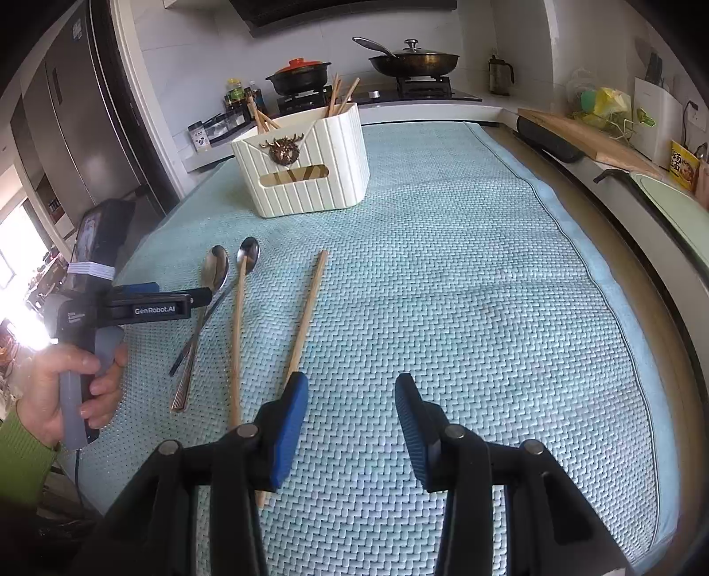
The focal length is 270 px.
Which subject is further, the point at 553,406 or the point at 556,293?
the point at 556,293

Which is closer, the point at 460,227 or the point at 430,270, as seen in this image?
the point at 430,270

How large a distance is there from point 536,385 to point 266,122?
19.01 inches

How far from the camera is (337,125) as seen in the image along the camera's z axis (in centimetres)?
25.7

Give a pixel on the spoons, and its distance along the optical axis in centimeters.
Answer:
(215, 275), 28.2 centimeters

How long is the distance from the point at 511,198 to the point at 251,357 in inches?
14.37

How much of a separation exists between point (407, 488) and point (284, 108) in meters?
1.089

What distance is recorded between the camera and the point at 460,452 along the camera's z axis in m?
0.063

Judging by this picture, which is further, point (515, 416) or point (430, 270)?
point (430, 270)

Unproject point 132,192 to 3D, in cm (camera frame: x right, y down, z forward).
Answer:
(-86.2, -45.4, 74.9)

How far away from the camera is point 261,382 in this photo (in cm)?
19.8

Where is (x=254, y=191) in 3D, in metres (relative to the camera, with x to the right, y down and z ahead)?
(-0.132, -0.159, 0.335)

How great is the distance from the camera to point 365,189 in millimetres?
350

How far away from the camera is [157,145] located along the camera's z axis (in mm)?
606

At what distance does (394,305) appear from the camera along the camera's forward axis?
0.223 metres

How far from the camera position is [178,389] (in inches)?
8.06

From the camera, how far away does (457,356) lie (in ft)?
0.601

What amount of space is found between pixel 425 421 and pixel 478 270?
195mm
